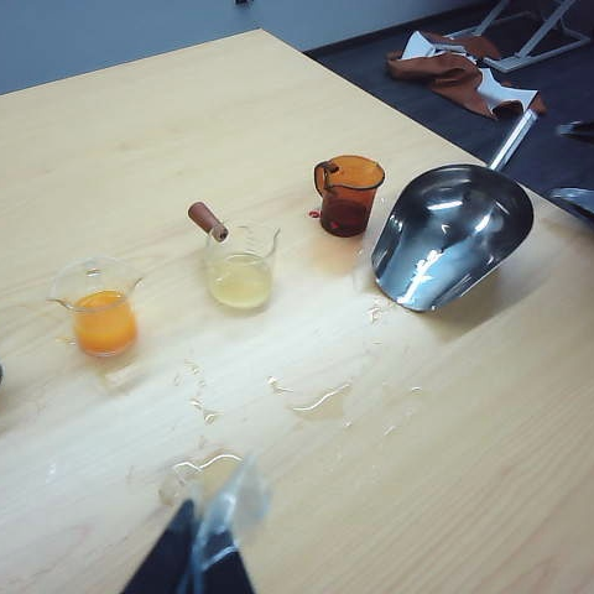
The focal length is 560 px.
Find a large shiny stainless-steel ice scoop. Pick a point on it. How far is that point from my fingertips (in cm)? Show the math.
Where the fingertips would meet: pixel (199, 523), depth: about 9.5 cm
Large shiny stainless-steel ice scoop: pixel (459, 217), depth: about 54.6 cm
Forward = object depth - fingertip depth = 54.6 - 9.5 = 45.1 cm
Right of the fingertips: about 20.8 cm
Down from the fingertips: about -11.7 cm
Distance = sqrt(forward^2 + right^2 + down^2) = sqrt(45.1^2 + 20.8^2 + (-11.7)^2) = 51.0 cm
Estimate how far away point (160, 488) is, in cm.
38.2
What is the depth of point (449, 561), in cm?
35.9
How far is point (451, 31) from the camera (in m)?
3.05
